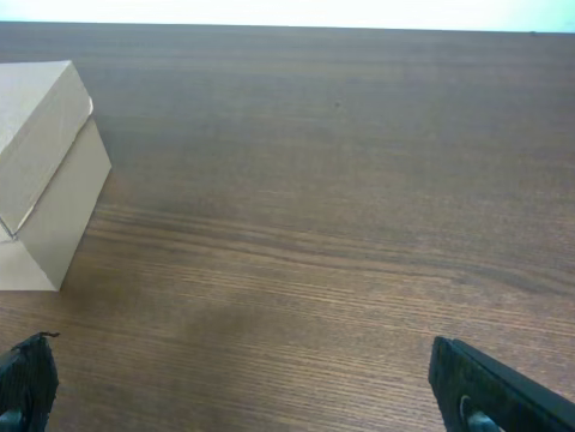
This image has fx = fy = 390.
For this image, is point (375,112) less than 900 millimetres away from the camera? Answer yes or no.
Yes

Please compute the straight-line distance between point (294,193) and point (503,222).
158 millimetres

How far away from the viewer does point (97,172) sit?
308 millimetres

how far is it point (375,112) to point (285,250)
203 millimetres

